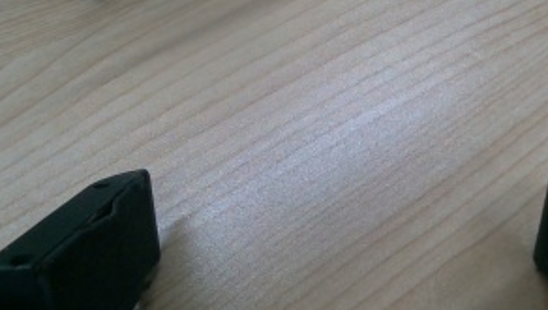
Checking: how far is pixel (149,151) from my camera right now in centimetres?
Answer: Estimated at 11.4 cm.
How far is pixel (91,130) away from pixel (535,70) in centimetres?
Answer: About 13.2 cm apart.
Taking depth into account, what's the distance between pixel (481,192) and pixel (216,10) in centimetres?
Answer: My estimate is 9.9 cm.
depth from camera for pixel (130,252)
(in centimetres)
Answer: I'd estimate 7.9 cm.
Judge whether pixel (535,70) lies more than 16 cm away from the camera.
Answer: No.
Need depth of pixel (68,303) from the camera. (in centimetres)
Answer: Close to 6.3 cm.
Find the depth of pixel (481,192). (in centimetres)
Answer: About 10.2 cm.
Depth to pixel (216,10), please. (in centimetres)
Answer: Its depth is about 13.7 cm.
